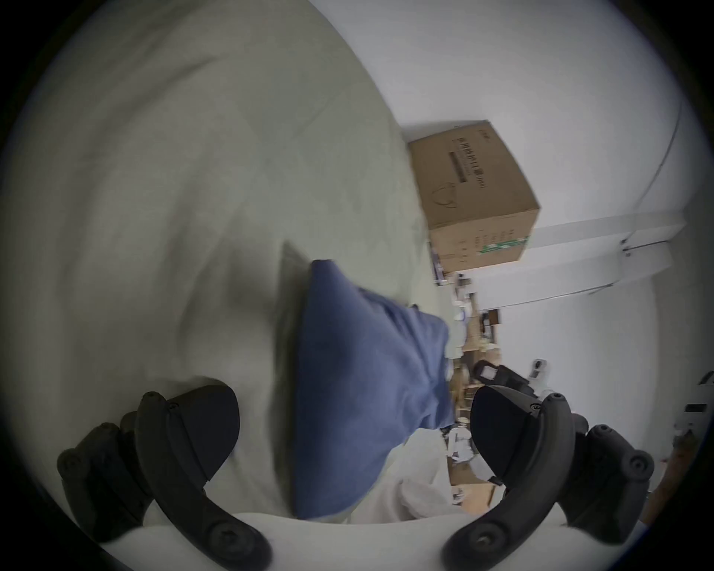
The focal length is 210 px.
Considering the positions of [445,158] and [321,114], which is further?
[445,158]

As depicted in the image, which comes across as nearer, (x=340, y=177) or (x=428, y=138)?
(x=340, y=177)

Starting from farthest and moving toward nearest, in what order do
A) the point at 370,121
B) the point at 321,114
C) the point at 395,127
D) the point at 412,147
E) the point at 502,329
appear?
the point at 502,329 → the point at 412,147 → the point at 395,127 → the point at 370,121 → the point at 321,114

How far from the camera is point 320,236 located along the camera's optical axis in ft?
0.482

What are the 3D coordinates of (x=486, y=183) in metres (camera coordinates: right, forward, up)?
(0.538, 0.706, 0.427)

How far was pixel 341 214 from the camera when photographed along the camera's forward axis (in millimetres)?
177

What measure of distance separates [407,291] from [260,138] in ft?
0.958

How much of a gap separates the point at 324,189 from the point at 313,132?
0.057 metres

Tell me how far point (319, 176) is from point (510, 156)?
101.9 centimetres

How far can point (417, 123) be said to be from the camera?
0.850m

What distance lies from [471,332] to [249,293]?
1757mm

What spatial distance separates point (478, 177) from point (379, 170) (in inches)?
27.45

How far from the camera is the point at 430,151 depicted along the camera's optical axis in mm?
884

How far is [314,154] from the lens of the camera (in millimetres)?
149

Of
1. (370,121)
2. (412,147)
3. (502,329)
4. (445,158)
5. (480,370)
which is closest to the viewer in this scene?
(480,370)

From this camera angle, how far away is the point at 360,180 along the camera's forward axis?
22.9cm

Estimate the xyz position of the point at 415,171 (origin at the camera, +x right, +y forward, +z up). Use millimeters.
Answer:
(276, 893, 548)

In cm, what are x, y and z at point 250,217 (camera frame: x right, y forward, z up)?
(-5.5, 9.5, 3.5)

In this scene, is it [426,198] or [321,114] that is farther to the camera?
[426,198]

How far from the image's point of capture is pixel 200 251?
0.071 metres

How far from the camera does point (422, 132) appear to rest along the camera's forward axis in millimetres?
900

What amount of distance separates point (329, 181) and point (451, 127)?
1.143 m

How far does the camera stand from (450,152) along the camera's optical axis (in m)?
0.828
